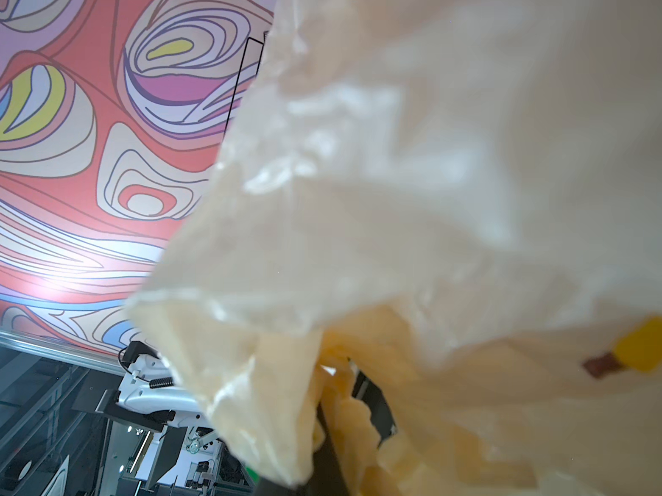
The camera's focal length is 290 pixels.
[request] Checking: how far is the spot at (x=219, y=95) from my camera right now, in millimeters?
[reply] 609 millimeters.
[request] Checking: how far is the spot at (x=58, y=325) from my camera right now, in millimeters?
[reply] 694 millimeters.
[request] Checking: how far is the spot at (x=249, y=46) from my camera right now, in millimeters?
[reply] 589 millimeters.
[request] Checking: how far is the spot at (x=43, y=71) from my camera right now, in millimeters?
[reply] 538 millimeters.
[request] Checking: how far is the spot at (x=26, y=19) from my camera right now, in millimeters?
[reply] 509 millimeters.
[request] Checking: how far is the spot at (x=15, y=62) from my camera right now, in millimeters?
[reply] 524 millimeters.
